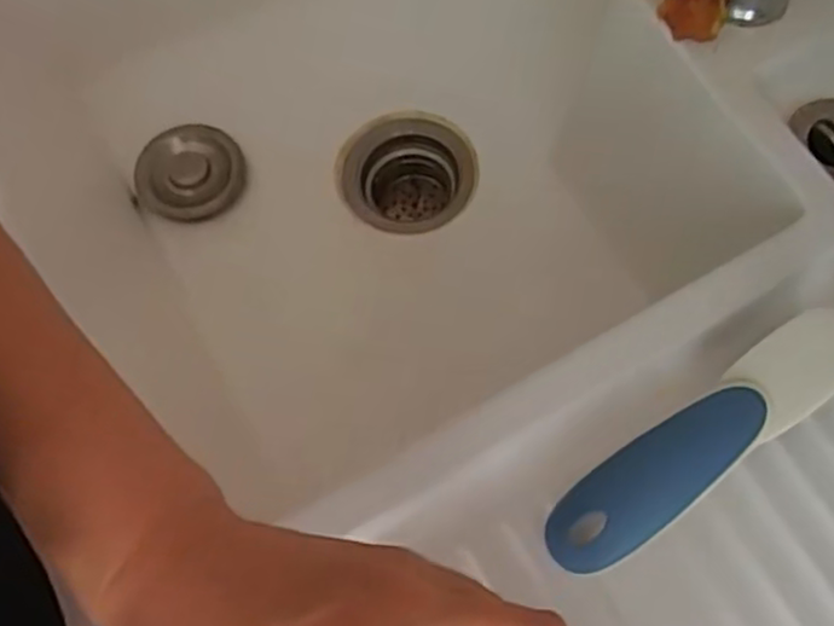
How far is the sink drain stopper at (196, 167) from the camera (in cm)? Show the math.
Opposite edges: (133, 173), (247, 173)
Real size ≈ 9.2 cm
Size in the image = 247 − 133 = 114 px
Focal length ≈ 810 px
Distance = focal length × real size ÷ size in the image = 810 × 9.2 ÷ 114 = 65.4 cm
